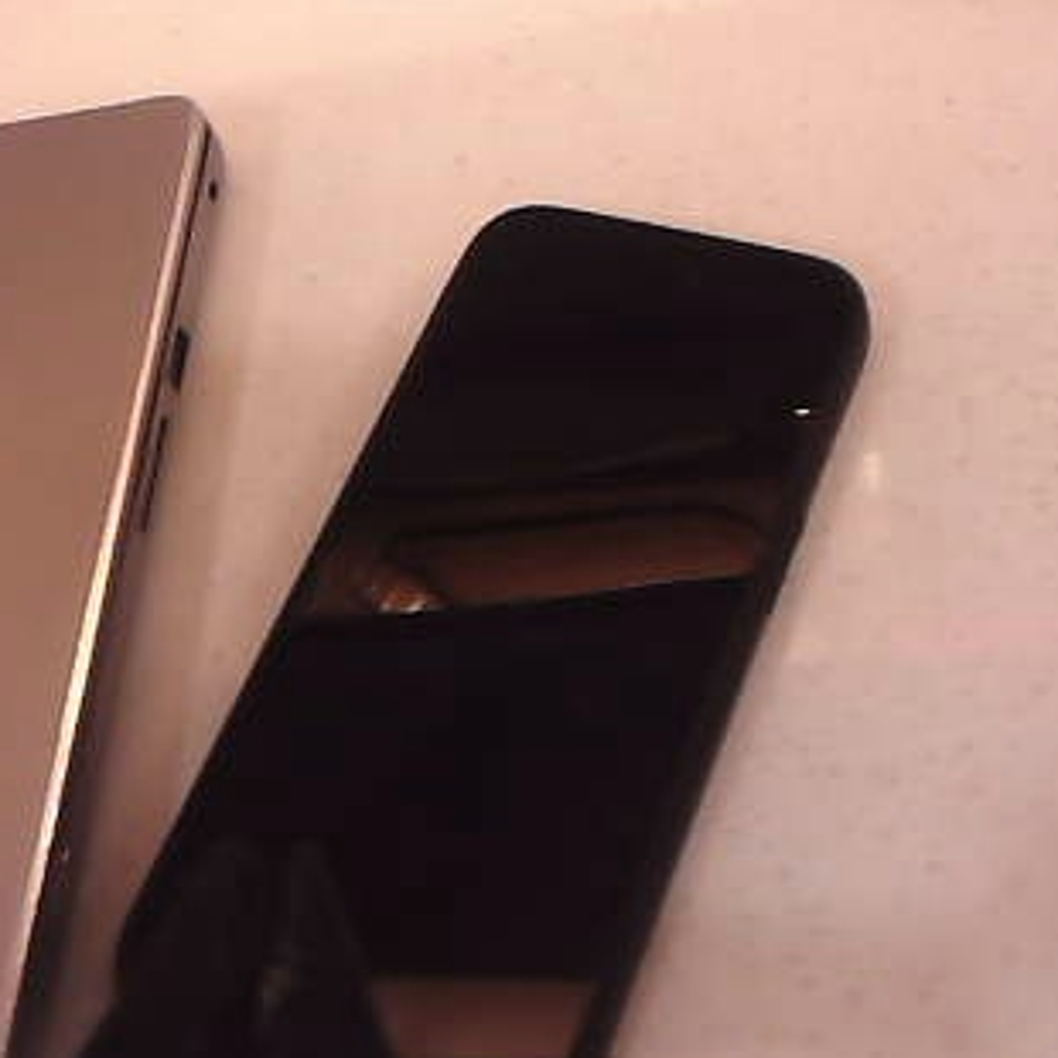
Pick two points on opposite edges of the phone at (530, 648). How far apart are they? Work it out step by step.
True size ≈ 7.9 cm
Opposite edges: (318, 542), (718, 742)
Size in pixels = √((718 - 318)² + (742 - 542)²) = 447 px
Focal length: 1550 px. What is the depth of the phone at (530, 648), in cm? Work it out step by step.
Depth = focal length · true size / size in pixels = 1550 · 7.9 / 447 = 27.4 cm
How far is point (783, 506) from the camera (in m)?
0.259
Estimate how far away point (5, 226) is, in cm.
34.2
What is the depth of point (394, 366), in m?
0.314
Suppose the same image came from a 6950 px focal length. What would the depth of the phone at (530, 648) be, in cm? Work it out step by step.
Depth = focal length · true size / size in pixels = 6950 · 7.9 / 447 = 122.8 cm
